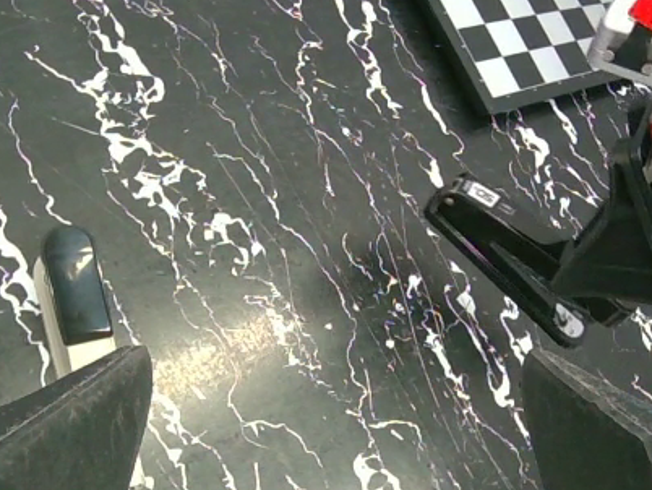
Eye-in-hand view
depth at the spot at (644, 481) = 9.1 cm
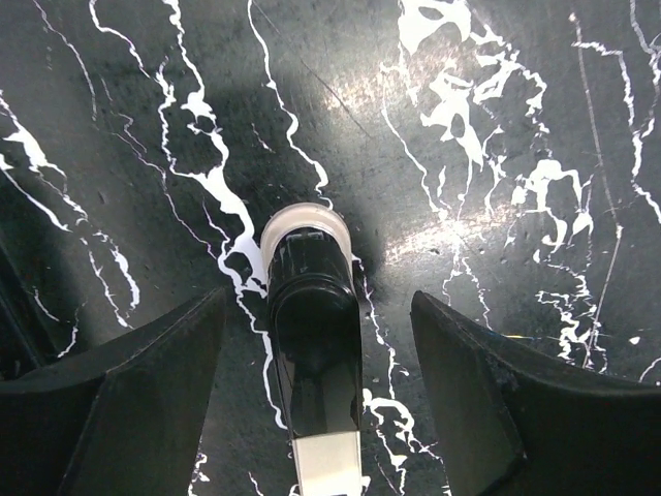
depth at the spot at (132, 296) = 17.3 cm
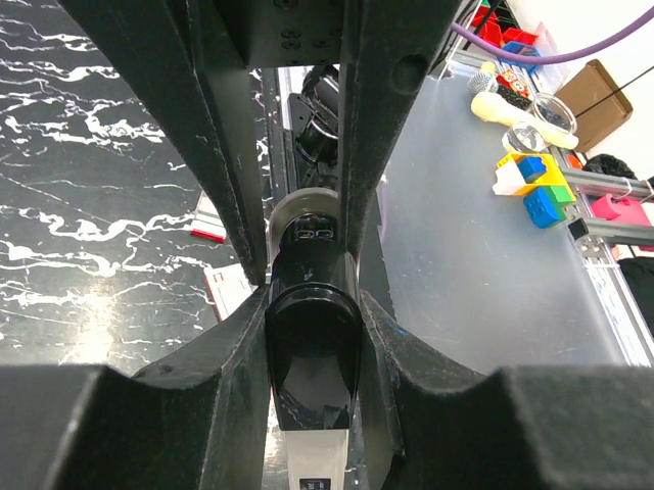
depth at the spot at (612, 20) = 216.1 cm
